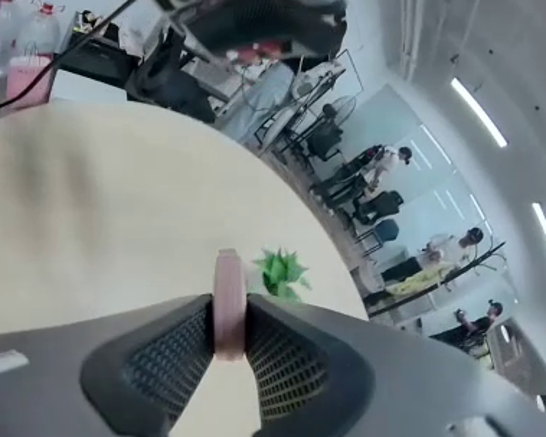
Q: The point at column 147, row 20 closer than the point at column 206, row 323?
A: No.
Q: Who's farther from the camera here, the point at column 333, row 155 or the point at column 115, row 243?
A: point at column 333, row 155
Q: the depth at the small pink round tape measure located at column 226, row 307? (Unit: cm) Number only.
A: 9.2
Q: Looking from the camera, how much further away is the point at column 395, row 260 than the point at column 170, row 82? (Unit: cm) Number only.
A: 310.3
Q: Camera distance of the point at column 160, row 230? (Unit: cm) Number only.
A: 27.6
